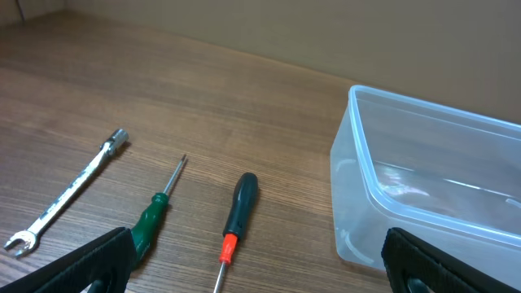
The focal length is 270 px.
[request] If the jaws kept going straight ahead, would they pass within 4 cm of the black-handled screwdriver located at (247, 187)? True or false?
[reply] False
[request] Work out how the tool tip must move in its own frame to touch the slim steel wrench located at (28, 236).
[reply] 18.2 cm to the left; 8.1 cm down; 8.2 cm forward
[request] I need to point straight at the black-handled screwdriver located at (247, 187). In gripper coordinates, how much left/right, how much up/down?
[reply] 1.4 cm to the left; 8.3 cm down
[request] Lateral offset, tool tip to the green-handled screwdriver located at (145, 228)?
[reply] 9.6 cm to the left
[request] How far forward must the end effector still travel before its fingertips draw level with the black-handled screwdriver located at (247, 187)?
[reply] 15.3 cm
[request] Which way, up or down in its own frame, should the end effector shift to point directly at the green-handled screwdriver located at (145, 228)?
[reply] Down
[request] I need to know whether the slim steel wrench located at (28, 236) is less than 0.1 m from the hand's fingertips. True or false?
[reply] False
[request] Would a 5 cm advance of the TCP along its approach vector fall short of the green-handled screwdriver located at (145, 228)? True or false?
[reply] True
